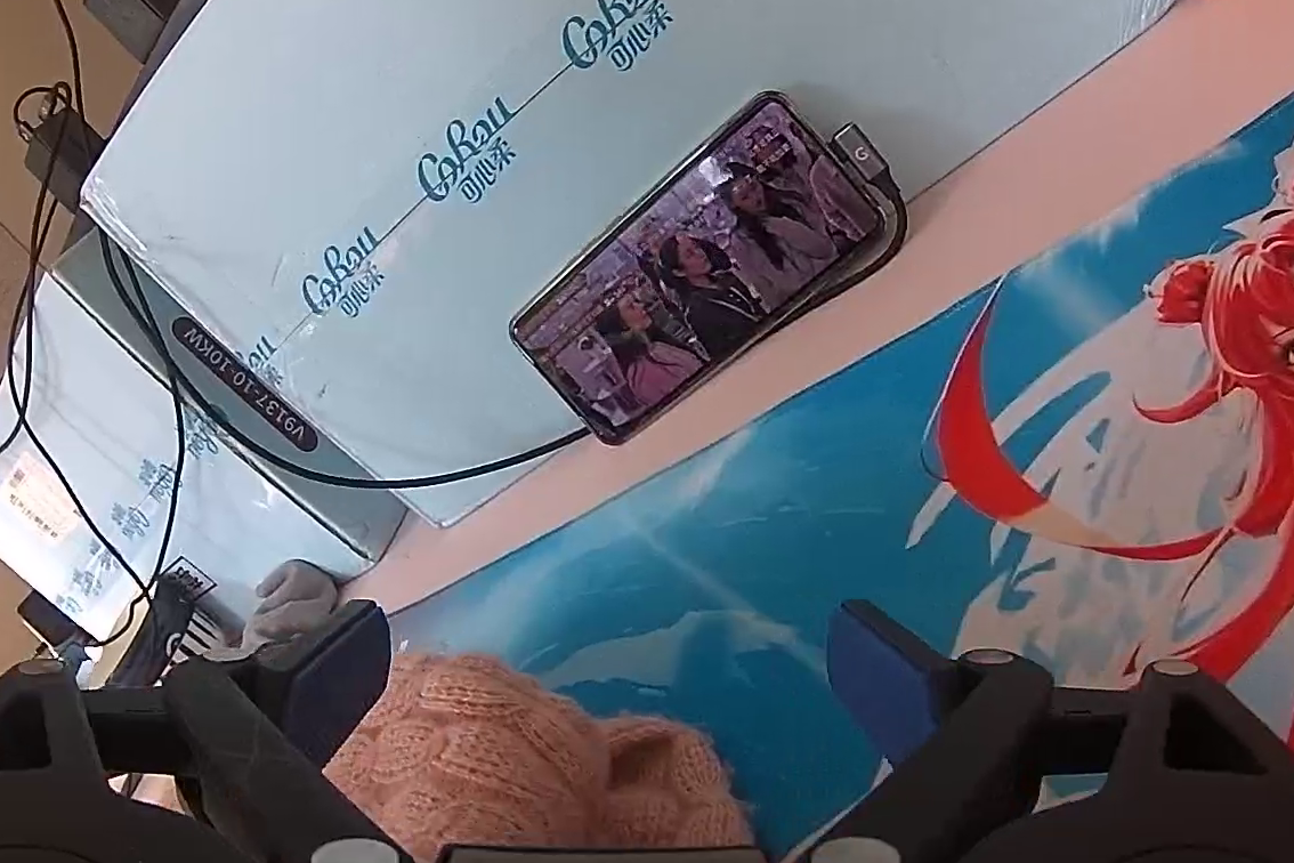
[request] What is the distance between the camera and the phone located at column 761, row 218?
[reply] approx. 0.335 meters
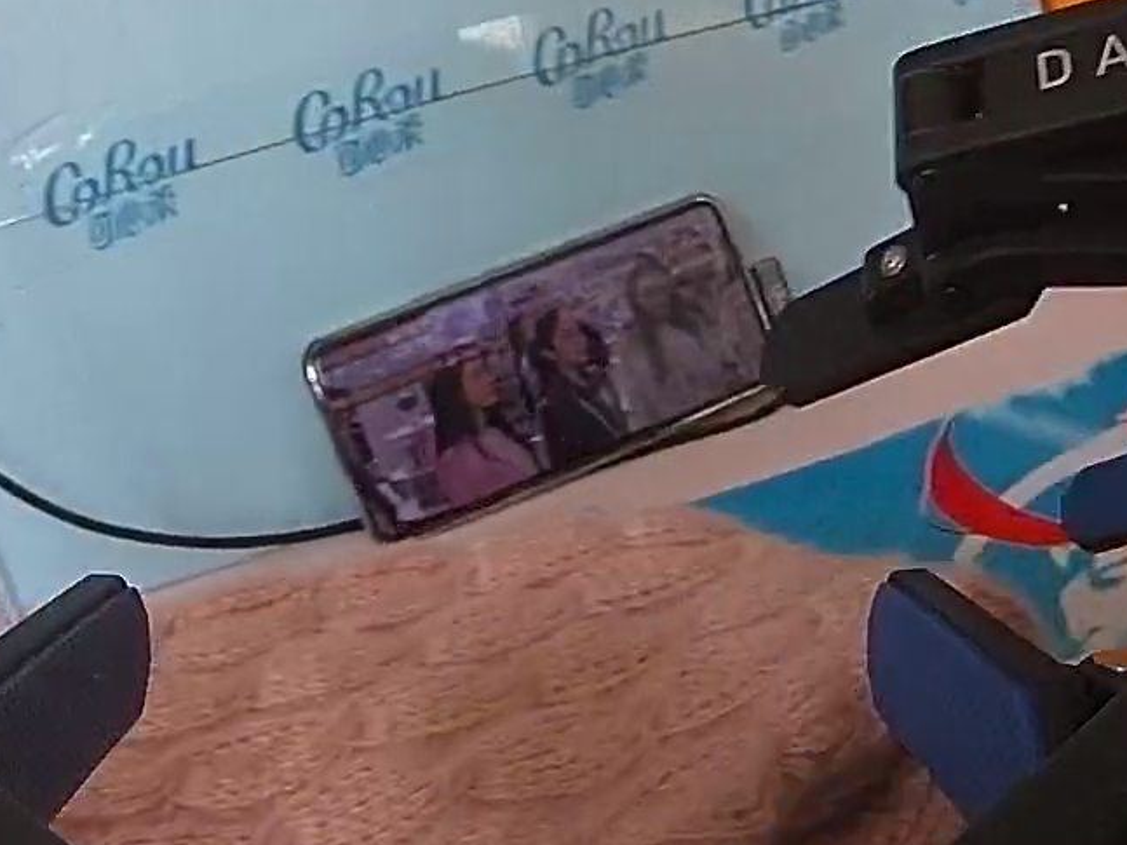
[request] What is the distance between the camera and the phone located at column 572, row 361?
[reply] approx. 0.453 meters
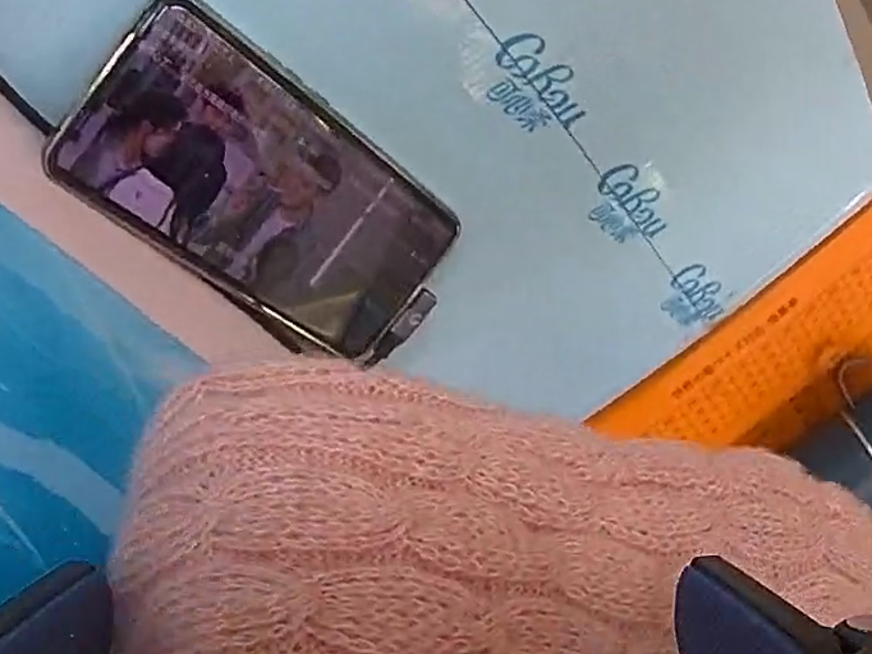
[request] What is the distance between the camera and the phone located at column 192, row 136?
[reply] approx. 0.312 meters
